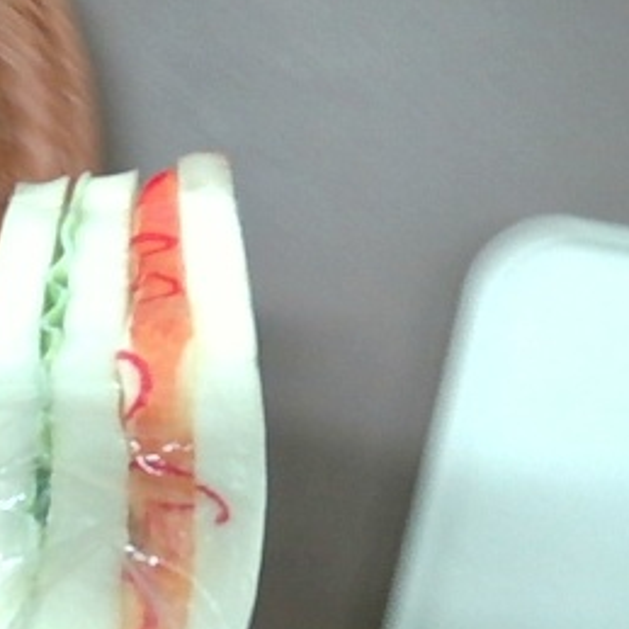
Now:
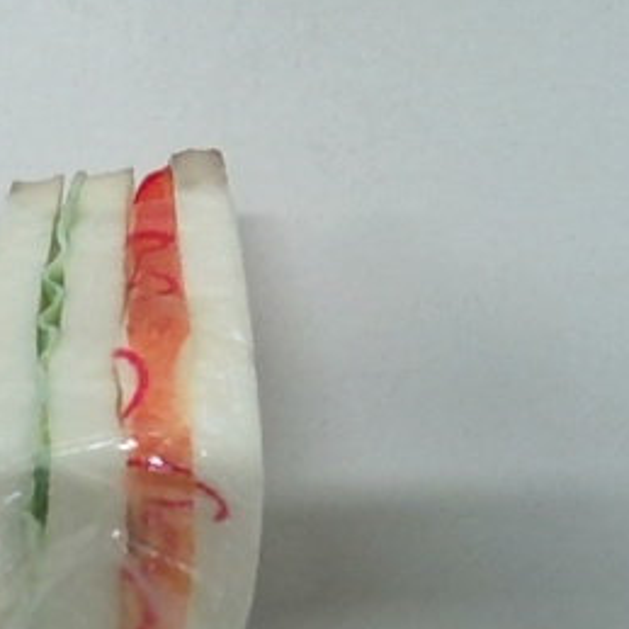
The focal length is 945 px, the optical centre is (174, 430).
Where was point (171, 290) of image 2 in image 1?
moved
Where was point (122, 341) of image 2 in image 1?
moved
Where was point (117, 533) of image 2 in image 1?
moved
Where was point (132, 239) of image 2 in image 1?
moved
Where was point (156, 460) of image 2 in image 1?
moved
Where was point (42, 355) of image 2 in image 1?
moved
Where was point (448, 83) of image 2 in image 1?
out of view
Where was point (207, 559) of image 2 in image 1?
moved
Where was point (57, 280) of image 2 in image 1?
moved
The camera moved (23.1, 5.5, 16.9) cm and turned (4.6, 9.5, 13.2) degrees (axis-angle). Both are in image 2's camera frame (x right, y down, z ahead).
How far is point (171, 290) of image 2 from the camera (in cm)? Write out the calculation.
Match in image 1: it moved, so can't triangulate
Depth by eye ~ 15.9 cm
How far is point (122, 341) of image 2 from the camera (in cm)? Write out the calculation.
Match in image 1: it moved, so can't triangulate
Depth by eye ~ 15.0 cm
